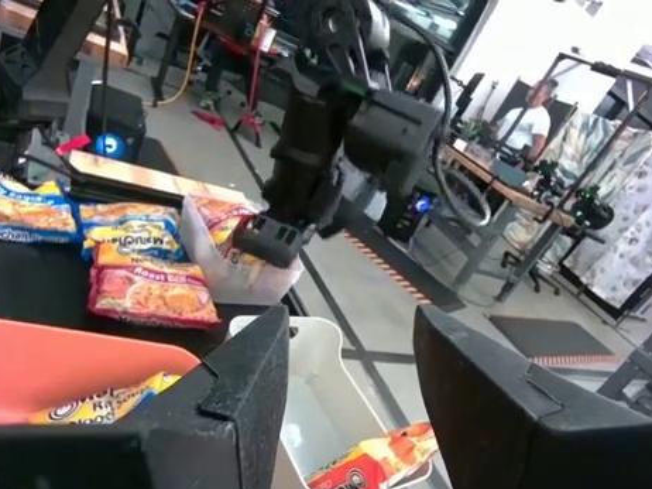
Fingertips to the orange packet at pixel (388, 457), what's the distance in cm? No need to be exact. Use a full sentence.

Measured at the fingertips, my distance to the orange packet at pixel (388, 457) is 24 cm.

